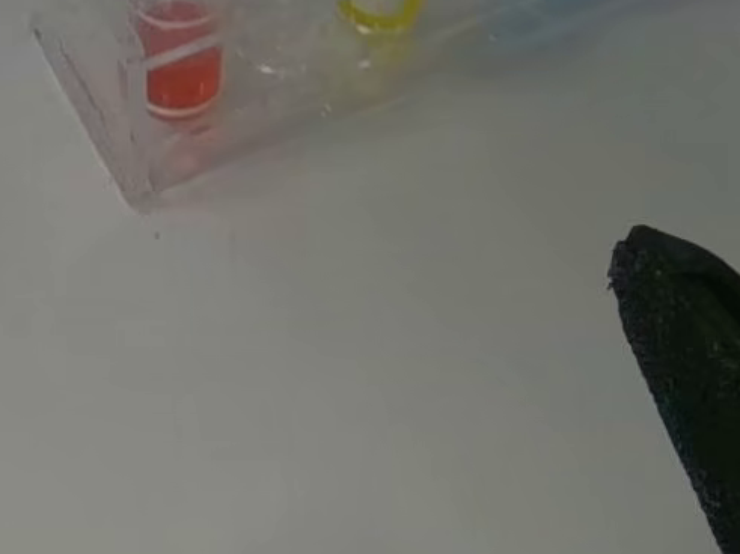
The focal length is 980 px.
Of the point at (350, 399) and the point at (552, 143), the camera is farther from the point at (552, 143).
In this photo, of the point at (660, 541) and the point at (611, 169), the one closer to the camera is the point at (660, 541).
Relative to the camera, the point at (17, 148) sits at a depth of 31.8 cm.
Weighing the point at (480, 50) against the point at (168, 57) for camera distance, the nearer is the point at (168, 57).
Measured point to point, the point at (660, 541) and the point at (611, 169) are 12.7 cm apart.
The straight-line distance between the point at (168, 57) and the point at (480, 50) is 13.1 cm.
